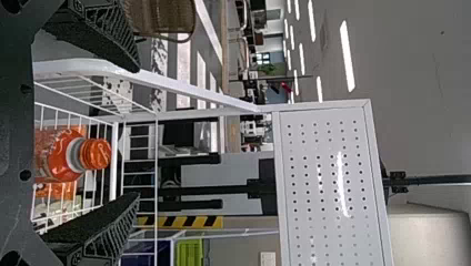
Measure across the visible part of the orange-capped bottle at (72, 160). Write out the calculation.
Actual size ≈ 6.2 cm
Edges: (72, 130), (72, 181)
Size in the image = 181 − 130 = 51 px
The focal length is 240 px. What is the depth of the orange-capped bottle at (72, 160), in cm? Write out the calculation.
Distance from the camera = focal length × actual size ÷ size in the image = 240 × 6.2 ÷ 51 = 29.2 cm
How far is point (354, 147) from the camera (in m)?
0.452
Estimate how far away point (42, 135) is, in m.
0.276
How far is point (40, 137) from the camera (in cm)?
27.3
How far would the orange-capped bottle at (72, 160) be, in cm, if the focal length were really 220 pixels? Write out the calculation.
Distance from the camera = focal length × actual size ÷ size in the image = 220 × 6.2 ÷ 51 = 26.7 cm
